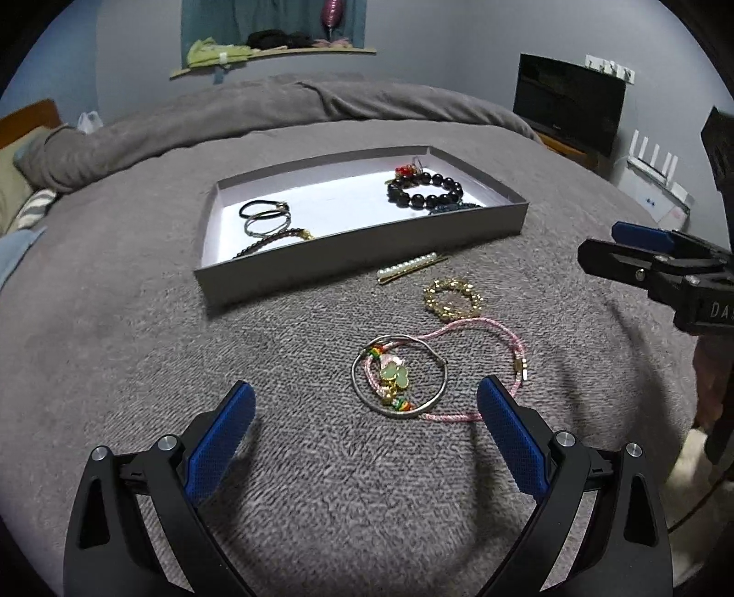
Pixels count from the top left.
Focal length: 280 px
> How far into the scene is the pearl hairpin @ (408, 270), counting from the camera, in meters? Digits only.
0.206
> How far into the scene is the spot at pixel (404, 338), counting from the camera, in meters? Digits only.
0.160
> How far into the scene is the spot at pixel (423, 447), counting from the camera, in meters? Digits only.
0.115
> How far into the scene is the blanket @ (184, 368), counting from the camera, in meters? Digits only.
0.143
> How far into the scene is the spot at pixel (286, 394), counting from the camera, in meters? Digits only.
0.136
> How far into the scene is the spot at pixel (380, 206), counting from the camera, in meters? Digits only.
0.283
